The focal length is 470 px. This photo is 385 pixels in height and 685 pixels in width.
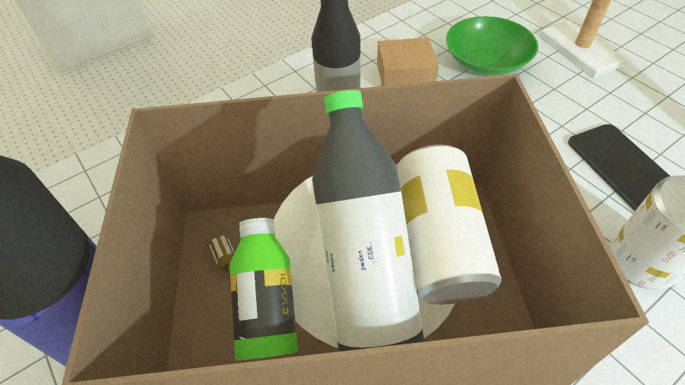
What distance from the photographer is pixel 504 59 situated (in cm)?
74.4

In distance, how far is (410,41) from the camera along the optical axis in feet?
2.356

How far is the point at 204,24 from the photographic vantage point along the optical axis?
219.7 cm

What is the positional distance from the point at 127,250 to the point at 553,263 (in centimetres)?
37.6

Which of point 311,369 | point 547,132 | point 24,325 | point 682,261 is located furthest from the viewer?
point 682,261

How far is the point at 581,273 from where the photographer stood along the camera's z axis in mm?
376

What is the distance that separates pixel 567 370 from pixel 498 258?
163 mm

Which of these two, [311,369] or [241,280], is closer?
[311,369]

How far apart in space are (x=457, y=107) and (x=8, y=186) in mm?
393

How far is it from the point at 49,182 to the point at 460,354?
1.878 ft

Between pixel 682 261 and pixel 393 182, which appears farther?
pixel 682 261

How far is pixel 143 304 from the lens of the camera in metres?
0.421

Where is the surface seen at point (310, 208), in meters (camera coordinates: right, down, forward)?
(-0.032, 0.016, 0.457)

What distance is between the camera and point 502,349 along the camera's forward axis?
31.9cm

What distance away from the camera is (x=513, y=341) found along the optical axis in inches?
12.16

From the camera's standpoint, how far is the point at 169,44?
210.3 cm

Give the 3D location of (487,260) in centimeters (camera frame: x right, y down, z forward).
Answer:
(10.9, 5.1, 35.0)
